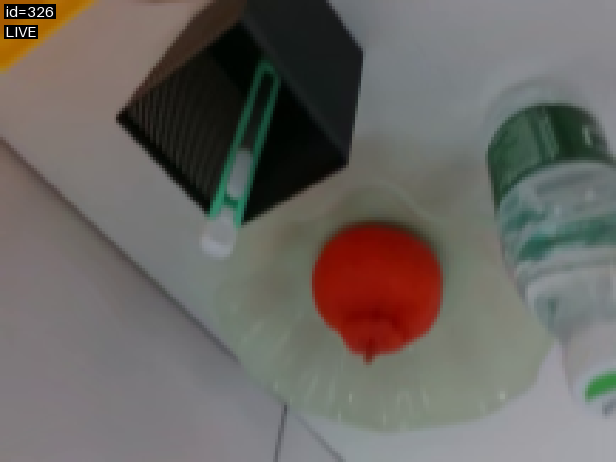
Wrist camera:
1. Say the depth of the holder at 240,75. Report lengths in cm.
33.2 centimetres
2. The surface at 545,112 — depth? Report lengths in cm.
28.8 centimetres
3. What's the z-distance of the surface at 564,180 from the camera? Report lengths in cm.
24.9 centimetres
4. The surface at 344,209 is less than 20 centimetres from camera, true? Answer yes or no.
no
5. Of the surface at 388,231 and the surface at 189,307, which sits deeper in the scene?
the surface at 189,307
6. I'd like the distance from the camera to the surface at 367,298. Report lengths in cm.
36.4 centimetres
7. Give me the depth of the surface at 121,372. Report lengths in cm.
40.2 centimetres
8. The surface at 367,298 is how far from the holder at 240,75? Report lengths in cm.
15.5 centimetres
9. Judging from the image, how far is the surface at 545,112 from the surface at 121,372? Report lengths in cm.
31.0 centimetres
